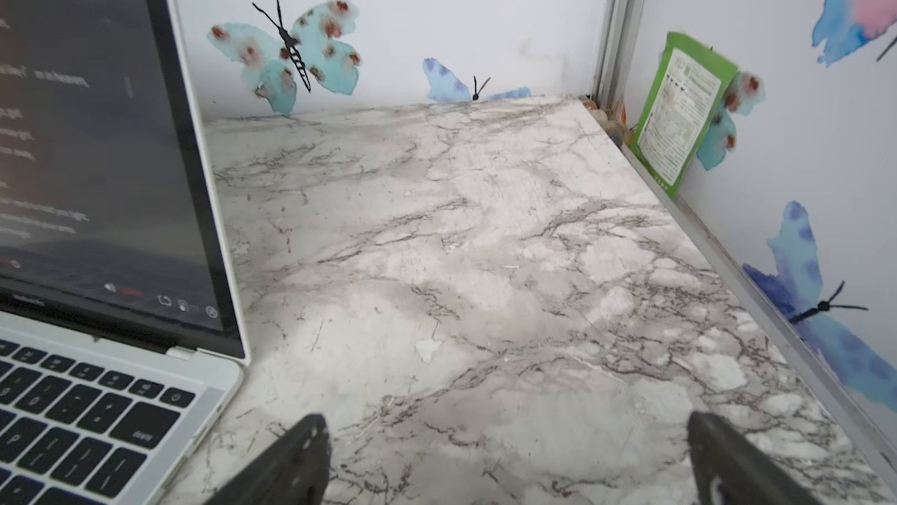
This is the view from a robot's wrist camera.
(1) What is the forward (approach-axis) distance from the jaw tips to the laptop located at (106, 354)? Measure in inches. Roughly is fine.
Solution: 4 inches in the pointing direction.
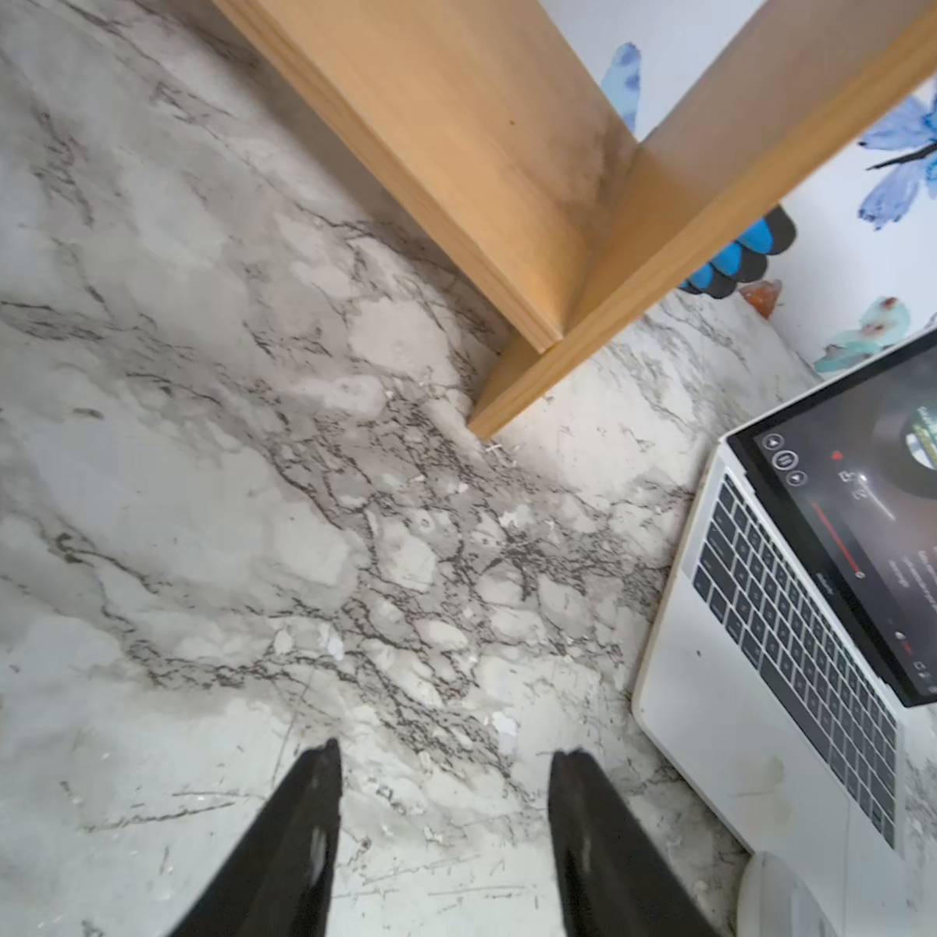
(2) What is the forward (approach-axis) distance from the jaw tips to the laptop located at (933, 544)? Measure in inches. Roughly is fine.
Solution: 9 inches in the pointing direction.
